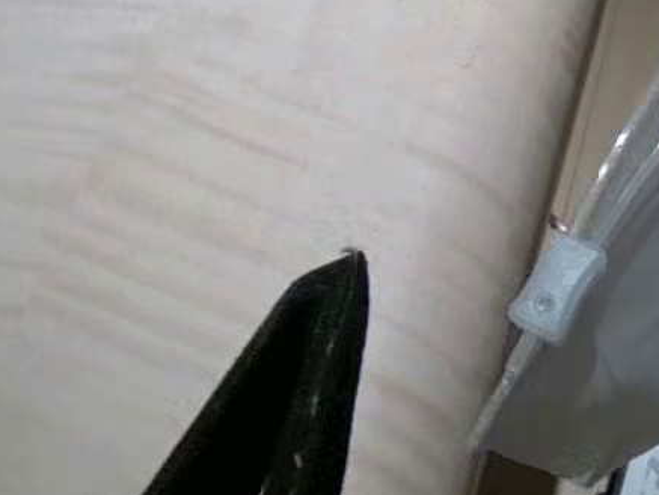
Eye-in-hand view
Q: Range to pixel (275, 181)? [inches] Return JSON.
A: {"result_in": 12.0}
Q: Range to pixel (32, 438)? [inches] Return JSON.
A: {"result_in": 11.1}
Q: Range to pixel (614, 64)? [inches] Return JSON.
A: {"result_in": 47.0}
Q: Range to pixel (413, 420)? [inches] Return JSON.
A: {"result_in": 10.8}
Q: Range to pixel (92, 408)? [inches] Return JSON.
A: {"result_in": 11.2}
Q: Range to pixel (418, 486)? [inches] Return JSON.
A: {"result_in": 10.6}
